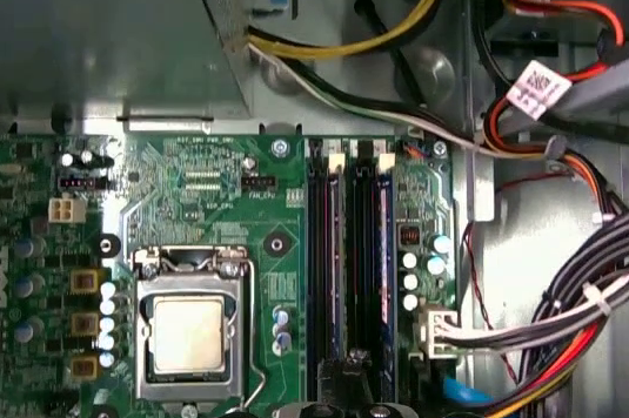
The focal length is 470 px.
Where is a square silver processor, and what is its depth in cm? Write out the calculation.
Pixel: (186, 343)
Opposite edges: (187, 296), (187, 373)
Size in pixels = 373 − 296 = 77 px
Physical size ≈ 3.3 cm
Distance = focal length × physical size ÷ size in pixels = 470 × 3.3 ÷ 77 = 20.1 cm
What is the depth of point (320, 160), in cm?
21.0
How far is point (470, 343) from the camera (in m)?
0.175
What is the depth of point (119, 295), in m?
0.201
